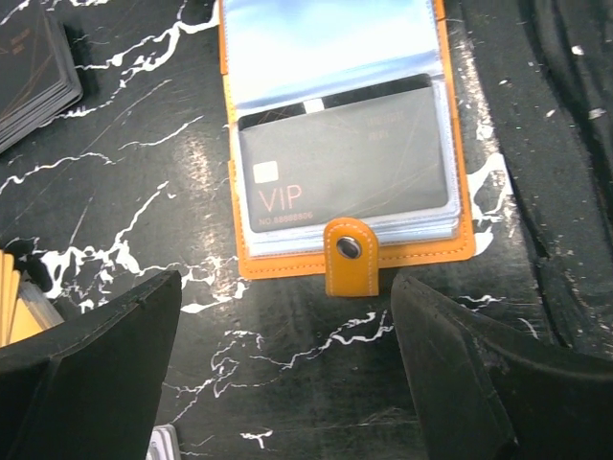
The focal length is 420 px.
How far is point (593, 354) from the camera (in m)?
0.16
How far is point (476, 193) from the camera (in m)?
0.17
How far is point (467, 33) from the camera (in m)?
0.18
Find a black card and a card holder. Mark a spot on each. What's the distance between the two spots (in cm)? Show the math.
Black card: at (344, 160), depth ~ 17.5 cm
Card holder: at (299, 77), depth ~ 18.7 cm
Difference across the image ~ 4.4 cm
Depth difference = 18.7 - 17.5 = 1.2 cm
Distance = sqrt(difference across the image**2 + depth difference**2) = sqrt(4.4**2 + 1.2**2) = 4.6 cm
